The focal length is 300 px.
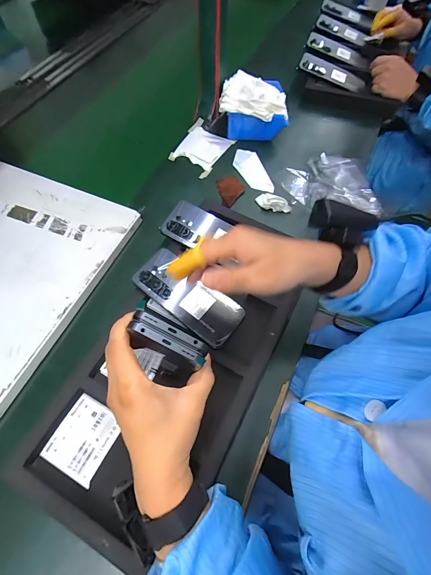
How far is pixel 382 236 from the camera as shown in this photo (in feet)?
1.097

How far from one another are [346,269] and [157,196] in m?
0.392

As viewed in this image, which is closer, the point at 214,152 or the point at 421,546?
the point at 421,546

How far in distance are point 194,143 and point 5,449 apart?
24.38 inches

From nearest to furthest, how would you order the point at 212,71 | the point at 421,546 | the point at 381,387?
1. the point at 421,546
2. the point at 381,387
3. the point at 212,71

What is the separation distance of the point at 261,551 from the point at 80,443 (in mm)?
240

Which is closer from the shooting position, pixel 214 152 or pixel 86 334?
pixel 86 334

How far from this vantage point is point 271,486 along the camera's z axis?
0.415m

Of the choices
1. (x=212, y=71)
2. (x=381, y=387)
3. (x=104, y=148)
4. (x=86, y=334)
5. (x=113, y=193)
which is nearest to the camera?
(x=381, y=387)

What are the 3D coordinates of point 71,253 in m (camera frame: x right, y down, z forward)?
(-0.241, -0.057, 0.497)

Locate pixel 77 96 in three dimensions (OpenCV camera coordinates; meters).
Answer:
(-0.604, -0.834, 1.298)

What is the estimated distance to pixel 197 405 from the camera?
27.0 cm

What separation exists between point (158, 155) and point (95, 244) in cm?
119.1

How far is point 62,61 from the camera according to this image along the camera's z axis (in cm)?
77.7

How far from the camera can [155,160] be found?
5.039 feet

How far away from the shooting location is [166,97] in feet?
4.551

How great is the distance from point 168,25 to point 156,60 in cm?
15.1

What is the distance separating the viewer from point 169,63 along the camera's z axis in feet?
3.989

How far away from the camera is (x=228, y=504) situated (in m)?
0.270

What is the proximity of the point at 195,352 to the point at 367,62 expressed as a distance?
0.949 metres

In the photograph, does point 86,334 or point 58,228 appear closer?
point 86,334

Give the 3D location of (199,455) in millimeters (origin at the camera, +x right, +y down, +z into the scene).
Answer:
(-19, 199, 352)

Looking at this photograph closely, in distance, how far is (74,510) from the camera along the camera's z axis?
1.079 ft
